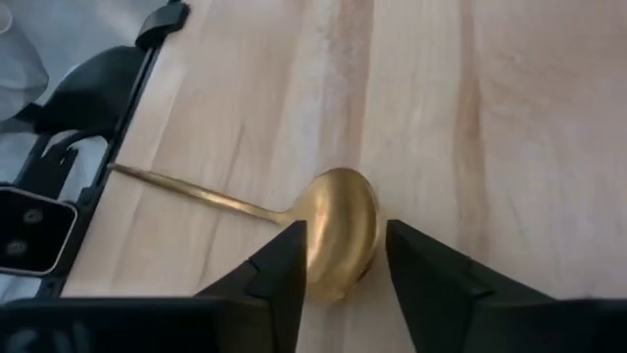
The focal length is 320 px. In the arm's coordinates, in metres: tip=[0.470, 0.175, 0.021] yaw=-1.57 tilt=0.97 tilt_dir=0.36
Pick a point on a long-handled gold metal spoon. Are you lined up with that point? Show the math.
Long-handled gold metal spoon: at (334, 233)
Where the gripper would land, going straight down: (345, 232)
Gap right in the picture ≈ -0.003 m
Gap up in the picture ≈ -0.001 m
Picture right, in the arm's axes = (cos(yaw), sin(yaw)) = (cos(-1.57), sin(-1.57)) = (0.001, -1.000)
Picture up, in the arm's axes = (-sin(yaw), cos(yaw)) = (1.000, 0.001)
Move = gap right × picture right + gap up × picture up = -0.003 × (0.001, -1.000) + (-0.001) × (1.000, 0.001) = (-0.001, 0.003) m
Goal = tip + move = (0.470, 0.175) + (-0.001, 0.003) = (0.469, 0.178) m
Length of the move = √((-0.001)² + 0.003²) = 0.003 m
Lined up (within 0.02 m)? 0.003 < 0.02, so yes
